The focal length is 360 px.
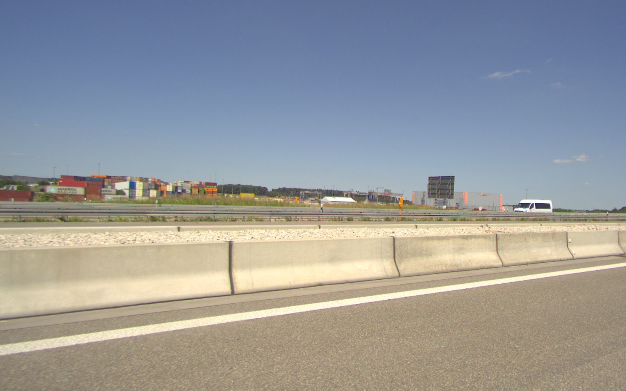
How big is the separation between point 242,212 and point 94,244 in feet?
65.5

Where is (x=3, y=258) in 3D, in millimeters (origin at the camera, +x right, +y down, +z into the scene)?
(-3838, 758, 4609)

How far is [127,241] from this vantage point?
532 cm

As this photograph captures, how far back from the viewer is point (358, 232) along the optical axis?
8290 mm

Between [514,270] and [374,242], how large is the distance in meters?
3.55

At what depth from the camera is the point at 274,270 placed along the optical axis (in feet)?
20.5

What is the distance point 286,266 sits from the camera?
20.9 ft

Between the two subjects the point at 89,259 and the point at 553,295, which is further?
the point at 553,295

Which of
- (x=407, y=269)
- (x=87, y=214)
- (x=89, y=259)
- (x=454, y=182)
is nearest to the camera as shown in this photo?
(x=89, y=259)

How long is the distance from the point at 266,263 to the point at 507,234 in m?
6.94

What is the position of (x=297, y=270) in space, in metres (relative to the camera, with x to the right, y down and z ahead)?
(-0.28, 1.29, 6.43)

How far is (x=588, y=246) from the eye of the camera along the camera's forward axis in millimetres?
11493

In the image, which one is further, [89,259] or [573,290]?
[573,290]

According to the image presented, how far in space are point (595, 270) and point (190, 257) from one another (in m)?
9.18

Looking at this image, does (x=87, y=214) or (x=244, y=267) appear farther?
(x=87, y=214)

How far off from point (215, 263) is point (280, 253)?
1.14 metres

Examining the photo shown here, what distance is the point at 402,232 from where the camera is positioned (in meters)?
8.66

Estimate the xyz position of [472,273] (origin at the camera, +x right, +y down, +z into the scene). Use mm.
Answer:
(3498, 1645, 7661)

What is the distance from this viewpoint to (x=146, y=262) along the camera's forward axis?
17.6ft

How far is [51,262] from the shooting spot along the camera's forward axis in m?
4.81

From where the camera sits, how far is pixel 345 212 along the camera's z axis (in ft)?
94.8

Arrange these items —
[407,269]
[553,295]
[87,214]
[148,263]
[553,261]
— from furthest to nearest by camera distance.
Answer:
[87,214]
[553,261]
[407,269]
[553,295]
[148,263]

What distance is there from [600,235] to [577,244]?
1752 mm
